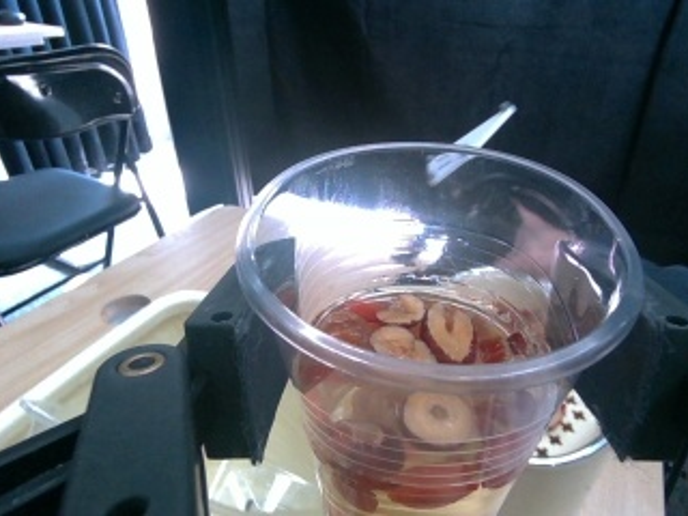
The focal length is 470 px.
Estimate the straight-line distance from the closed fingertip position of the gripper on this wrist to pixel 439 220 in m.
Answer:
0.028

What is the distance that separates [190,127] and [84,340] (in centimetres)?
116.1

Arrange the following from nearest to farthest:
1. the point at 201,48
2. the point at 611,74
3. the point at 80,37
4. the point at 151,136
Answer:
the point at 611,74 < the point at 201,48 < the point at 80,37 < the point at 151,136

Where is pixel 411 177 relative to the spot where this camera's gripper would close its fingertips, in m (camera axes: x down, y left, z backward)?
(-0.030, 0.000, -0.015)

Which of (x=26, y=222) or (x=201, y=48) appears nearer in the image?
(x=26, y=222)

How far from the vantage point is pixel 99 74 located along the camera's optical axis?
0.978 m

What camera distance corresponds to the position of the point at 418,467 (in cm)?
7.7

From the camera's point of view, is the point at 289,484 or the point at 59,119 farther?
the point at 59,119

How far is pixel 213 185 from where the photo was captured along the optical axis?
5.282 feet

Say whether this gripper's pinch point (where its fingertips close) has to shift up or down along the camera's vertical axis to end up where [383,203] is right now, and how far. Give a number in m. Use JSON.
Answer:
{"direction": "up", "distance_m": 0.023}

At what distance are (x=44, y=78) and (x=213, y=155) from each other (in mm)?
654

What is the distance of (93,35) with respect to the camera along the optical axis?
2.137m

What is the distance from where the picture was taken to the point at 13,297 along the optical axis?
1487mm

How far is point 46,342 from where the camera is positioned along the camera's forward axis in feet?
1.548

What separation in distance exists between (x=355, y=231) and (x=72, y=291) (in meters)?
0.513

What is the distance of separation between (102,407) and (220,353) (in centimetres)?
1.8

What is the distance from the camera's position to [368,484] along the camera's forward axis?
0.276ft

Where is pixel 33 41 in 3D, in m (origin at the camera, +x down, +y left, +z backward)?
(-0.614, 0.877, -1.396)

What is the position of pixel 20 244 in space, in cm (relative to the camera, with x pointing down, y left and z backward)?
(-2.7, 63.2, -96.8)

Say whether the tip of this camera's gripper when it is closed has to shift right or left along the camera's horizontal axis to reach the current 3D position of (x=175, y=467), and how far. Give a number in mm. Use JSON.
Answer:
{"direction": "left", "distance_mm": 38}

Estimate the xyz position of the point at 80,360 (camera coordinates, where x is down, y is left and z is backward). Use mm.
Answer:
(50, 129, -241)

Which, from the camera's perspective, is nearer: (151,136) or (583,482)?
(583,482)

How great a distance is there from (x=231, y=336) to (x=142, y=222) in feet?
6.577

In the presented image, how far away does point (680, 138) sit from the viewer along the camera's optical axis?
1.018 m

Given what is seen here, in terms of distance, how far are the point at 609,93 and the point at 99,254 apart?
165.3 centimetres

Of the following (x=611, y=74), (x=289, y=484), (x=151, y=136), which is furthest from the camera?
(x=151, y=136)

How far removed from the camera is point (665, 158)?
41.40 inches
